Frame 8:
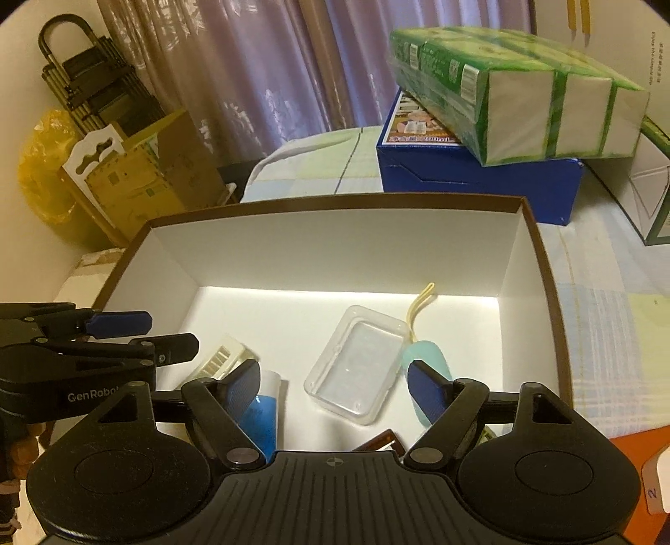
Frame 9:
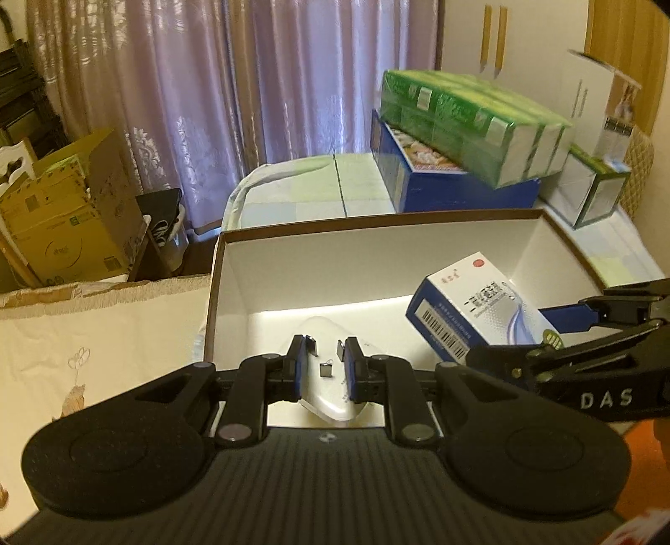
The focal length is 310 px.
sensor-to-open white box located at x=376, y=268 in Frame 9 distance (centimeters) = 31.0
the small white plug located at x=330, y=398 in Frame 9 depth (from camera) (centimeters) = 12.9
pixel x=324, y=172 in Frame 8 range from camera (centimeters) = 45.3
